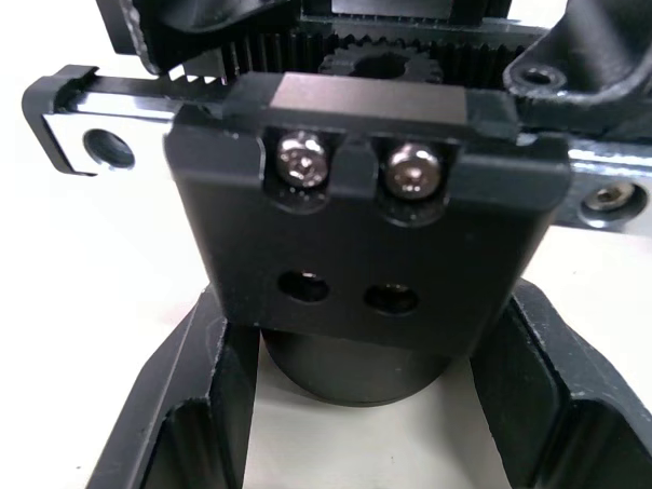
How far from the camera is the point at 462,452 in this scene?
0.083 metres

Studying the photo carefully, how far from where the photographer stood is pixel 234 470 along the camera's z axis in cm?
6.7

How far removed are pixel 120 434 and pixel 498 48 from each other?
0.246 feet

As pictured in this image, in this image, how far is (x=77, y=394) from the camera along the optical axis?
0.286ft

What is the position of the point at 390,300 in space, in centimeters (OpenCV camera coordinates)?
(0.9, 0.8, 5.7)

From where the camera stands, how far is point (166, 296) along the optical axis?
10.1cm

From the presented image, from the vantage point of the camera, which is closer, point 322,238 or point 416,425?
point 322,238

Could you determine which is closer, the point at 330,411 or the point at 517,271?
the point at 517,271

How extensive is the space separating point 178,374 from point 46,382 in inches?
1.88

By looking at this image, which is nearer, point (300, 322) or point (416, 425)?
point (300, 322)

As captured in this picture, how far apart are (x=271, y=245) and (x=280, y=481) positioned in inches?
2.09

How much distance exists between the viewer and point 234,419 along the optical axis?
0.068 metres

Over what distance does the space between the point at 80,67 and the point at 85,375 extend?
6.2 centimetres

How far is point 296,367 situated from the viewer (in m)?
0.081

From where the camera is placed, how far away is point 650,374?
0.088 m

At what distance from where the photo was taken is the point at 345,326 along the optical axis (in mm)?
59

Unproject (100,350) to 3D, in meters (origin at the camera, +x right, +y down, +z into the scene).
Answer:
(-0.050, 0.023, 0.093)

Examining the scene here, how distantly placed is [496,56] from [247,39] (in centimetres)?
3.6

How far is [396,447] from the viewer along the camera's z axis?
0.275 feet

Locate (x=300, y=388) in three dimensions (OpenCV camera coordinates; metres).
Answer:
(-0.005, 0.030, 0.087)

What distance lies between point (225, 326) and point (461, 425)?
53 millimetres
